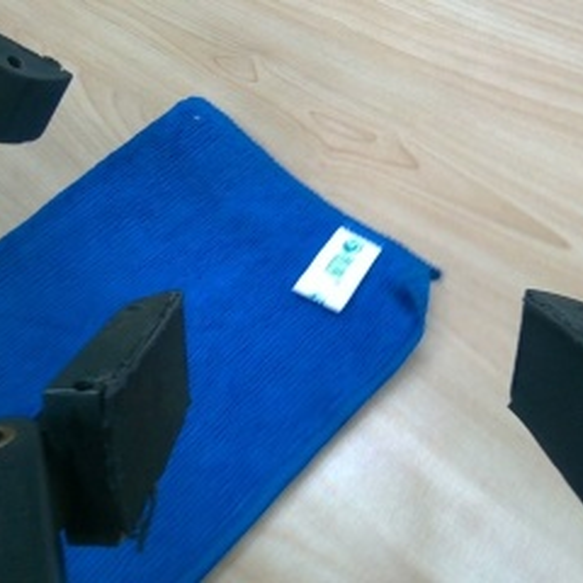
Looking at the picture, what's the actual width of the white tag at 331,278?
2.0cm.
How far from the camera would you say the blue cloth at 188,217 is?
22.6cm.
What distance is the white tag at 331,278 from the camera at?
20.1cm.
